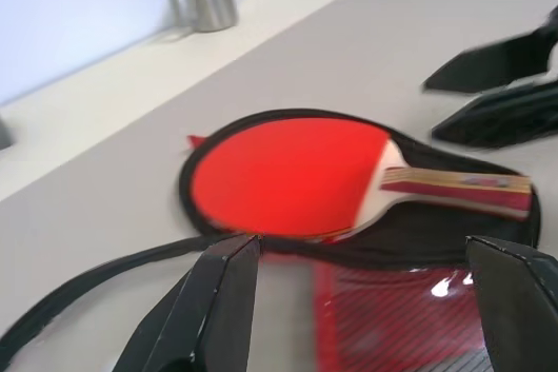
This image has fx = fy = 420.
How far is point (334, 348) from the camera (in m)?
0.213
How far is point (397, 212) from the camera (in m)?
0.284
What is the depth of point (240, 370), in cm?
7.9
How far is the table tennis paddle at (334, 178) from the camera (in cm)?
31.2
